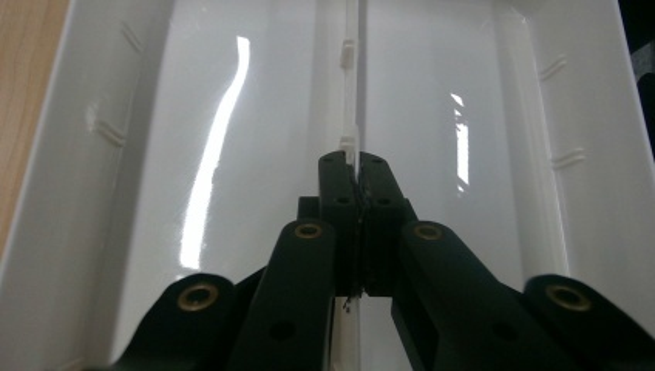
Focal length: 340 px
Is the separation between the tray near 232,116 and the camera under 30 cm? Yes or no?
yes
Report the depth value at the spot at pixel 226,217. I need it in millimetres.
Depth: 175 mm.
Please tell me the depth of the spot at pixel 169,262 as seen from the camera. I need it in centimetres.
About 16.6 cm.
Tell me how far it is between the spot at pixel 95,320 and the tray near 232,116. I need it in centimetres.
Somewhere around 12.0 cm.
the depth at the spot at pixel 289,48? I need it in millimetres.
About 204 mm from the camera.
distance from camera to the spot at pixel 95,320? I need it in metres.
0.153 m or so.
